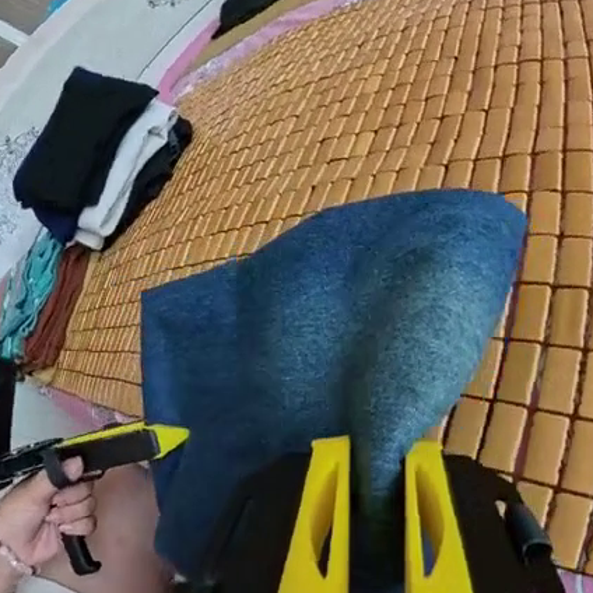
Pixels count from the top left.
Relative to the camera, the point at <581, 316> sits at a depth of 0.195 metres.
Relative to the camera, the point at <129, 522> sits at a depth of 0.413 metres.
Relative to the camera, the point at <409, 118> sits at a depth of 0.404 metres.
